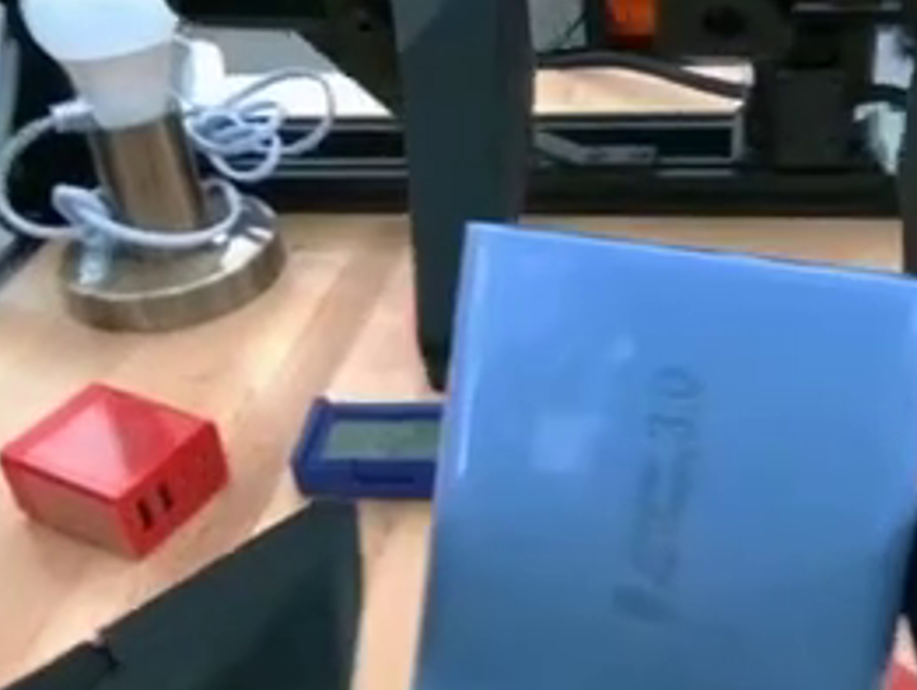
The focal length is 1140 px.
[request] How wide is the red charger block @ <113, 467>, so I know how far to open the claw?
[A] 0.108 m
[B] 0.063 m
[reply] B
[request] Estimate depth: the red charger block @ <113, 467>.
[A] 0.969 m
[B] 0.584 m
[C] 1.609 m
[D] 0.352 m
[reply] D
